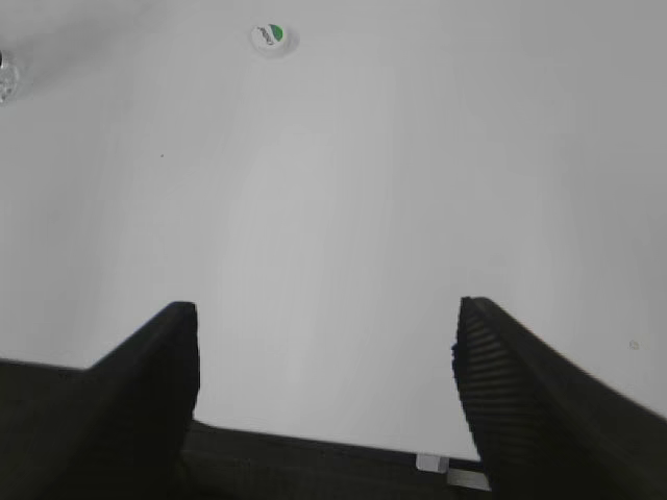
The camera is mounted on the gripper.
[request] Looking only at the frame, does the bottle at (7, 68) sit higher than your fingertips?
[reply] Yes.
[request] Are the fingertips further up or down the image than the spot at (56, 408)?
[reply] Up.
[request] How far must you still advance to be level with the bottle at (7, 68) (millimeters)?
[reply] 331 millimeters.
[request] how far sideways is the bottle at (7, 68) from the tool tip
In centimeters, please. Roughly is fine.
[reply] Left: 25 centimeters.
